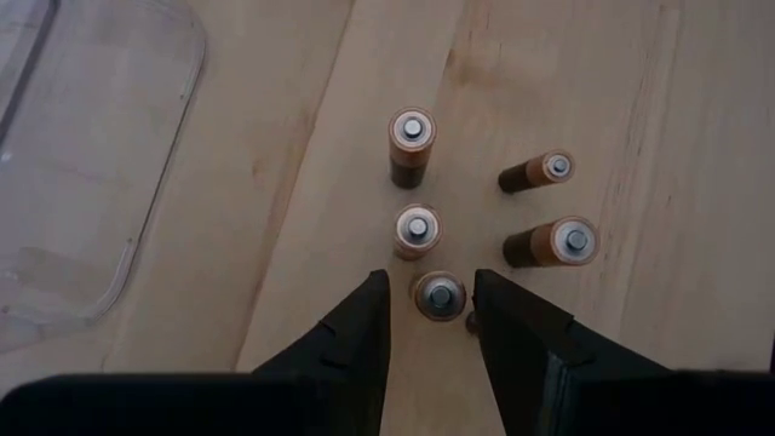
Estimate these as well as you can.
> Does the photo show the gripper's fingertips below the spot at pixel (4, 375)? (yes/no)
No
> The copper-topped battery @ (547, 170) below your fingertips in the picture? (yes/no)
No
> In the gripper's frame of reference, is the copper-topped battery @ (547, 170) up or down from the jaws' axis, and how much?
1.2 inches up
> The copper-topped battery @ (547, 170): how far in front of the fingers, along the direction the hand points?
About 0.8 inches
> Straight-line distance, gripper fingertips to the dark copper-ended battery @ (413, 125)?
About 1.8 inches
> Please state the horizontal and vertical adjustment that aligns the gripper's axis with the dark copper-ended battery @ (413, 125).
0.1 inches to the left, 1.7 inches up
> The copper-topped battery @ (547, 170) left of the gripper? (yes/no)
No
